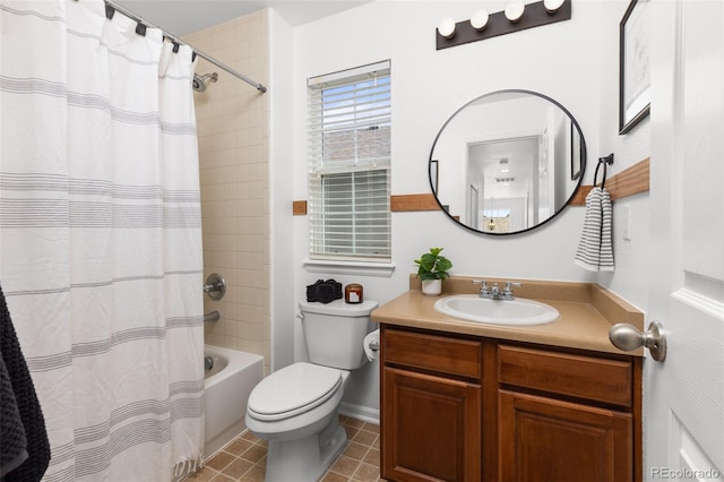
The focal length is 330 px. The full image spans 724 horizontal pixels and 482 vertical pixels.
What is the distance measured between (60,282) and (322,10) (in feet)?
6.31

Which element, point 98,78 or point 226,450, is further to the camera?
point 226,450

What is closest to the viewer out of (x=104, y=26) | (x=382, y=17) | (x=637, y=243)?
(x=637, y=243)

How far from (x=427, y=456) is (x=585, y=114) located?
1.63m

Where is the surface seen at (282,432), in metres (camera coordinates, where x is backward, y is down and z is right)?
(-1.33, 0.76, -0.32)

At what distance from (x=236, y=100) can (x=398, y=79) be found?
1.01 meters

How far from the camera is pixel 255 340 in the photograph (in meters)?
2.06

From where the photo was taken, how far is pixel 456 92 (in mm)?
1757

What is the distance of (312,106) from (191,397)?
178 centimetres

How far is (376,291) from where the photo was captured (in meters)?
1.97

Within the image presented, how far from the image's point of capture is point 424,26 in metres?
1.82

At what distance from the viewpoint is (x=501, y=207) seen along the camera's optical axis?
5.53 feet

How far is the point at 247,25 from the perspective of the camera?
6.72ft

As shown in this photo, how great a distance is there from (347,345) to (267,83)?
1.59m

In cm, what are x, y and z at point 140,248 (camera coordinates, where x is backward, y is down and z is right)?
(-138, 3, -91)

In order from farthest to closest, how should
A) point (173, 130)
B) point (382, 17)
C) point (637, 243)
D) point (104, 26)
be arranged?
1. point (382, 17)
2. point (173, 130)
3. point (104, 26)
4. point (637, 243)

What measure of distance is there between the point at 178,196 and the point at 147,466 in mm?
1151

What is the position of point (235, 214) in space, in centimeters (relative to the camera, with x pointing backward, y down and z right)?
(-211, -17, -79)

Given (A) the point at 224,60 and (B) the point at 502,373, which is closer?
(B) the point at 502,373

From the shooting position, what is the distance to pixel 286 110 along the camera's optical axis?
2125 millimetres

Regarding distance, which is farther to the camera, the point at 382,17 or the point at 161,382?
the point at 382,17

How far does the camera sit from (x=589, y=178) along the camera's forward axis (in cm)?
154

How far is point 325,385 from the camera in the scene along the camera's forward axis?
60.1 inches
